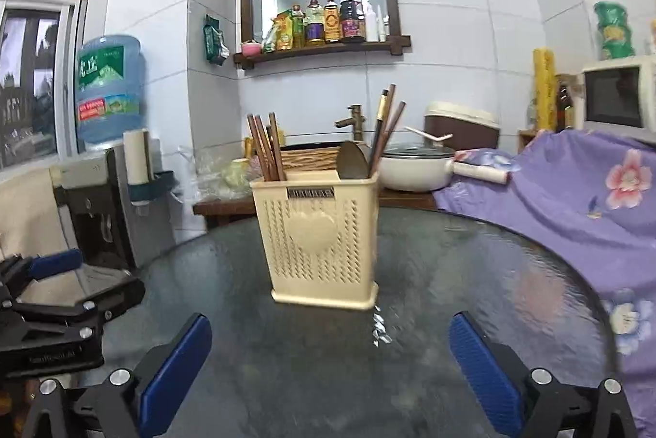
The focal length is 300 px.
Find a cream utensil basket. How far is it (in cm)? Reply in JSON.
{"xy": [317, 220], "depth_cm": 32.4}
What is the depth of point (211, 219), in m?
1.032
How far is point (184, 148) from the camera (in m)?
0.933
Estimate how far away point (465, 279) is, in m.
0.395
